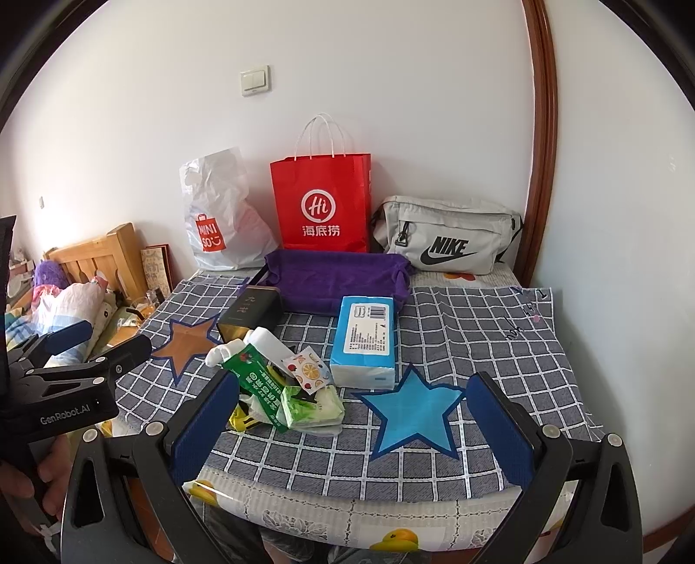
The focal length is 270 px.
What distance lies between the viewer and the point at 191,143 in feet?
2.09

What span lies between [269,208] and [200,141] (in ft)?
1.10

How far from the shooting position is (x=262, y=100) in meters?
0.57

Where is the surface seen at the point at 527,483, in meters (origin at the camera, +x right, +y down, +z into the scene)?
(0.052, 0.056, 0.052)

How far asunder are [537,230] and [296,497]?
853 mm

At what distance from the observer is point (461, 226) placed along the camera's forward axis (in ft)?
1.95

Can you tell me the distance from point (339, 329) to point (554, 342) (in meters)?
0.42

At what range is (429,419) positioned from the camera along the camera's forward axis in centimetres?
32.3

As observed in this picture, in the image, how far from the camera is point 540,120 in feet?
1.57

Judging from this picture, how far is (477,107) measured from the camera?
0.53 metres

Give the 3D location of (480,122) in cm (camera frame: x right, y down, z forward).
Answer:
(34.3, -46.9, 55.2)

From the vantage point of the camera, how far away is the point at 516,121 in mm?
526

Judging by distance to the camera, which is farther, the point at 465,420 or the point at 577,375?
the point at 577,375

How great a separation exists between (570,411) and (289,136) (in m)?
0.87

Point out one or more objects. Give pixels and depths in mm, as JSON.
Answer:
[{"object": "blue star", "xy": [415, 412], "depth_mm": 335}]

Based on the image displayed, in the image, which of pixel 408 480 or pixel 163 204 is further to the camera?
pixel 163 204

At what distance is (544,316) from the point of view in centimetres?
51.9

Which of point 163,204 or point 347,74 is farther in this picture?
point 163,204
